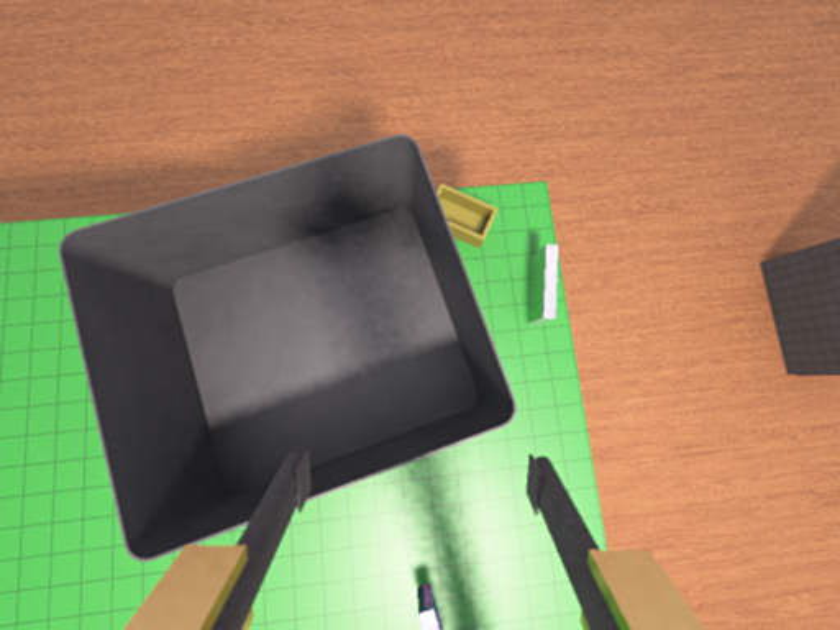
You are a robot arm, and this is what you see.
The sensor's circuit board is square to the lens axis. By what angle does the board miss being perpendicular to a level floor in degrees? 81
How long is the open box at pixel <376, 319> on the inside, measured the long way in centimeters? 34.1
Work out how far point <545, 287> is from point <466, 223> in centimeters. 14.8
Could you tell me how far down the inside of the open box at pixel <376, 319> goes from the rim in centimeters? 16.7
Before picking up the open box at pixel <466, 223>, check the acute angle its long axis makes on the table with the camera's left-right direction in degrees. 24
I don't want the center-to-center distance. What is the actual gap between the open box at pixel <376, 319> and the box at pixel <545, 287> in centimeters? 9.6
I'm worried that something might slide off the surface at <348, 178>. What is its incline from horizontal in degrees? 90
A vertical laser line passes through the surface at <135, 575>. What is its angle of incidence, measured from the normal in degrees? 0
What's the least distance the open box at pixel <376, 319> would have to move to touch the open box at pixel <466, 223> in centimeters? 1.0
